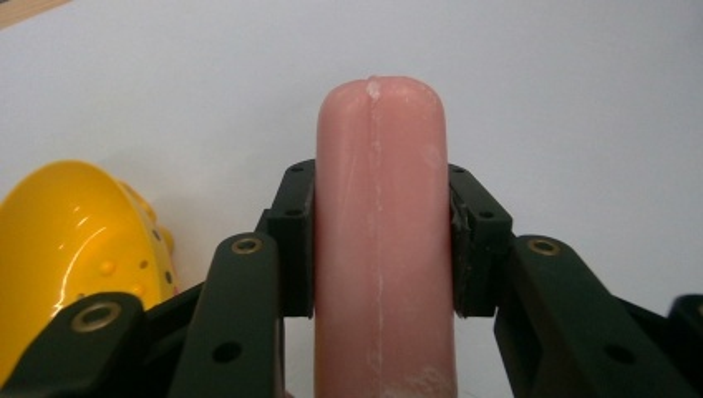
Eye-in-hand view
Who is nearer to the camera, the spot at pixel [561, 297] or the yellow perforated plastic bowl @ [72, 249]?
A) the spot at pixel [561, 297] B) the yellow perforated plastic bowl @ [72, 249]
A)
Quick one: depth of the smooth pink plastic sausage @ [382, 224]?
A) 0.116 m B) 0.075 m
B)
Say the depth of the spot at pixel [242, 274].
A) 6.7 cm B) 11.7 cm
A)
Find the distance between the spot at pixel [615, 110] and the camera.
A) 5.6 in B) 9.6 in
B)
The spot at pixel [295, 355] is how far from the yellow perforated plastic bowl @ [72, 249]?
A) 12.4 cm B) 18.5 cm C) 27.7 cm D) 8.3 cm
A)
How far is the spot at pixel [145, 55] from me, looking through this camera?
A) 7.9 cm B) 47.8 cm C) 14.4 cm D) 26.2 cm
D)
